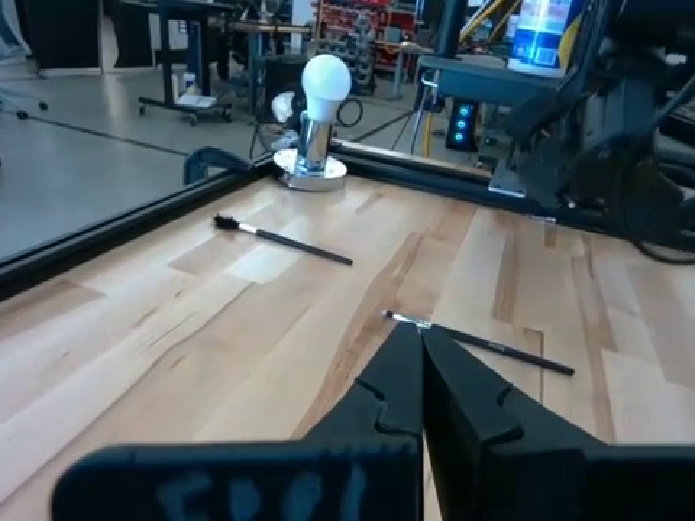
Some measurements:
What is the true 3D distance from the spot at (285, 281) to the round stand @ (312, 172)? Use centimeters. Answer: Best guess: 23.6 centimeters.
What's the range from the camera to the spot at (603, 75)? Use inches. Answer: Looks like 13.5 inches.
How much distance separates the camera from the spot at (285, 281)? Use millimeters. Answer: Somewhere near 395 millimeters.
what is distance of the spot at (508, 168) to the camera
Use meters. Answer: Around 0.683 meters.
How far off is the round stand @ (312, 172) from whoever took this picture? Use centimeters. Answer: Around 59.4 centimeters.
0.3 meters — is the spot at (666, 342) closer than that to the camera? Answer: No.
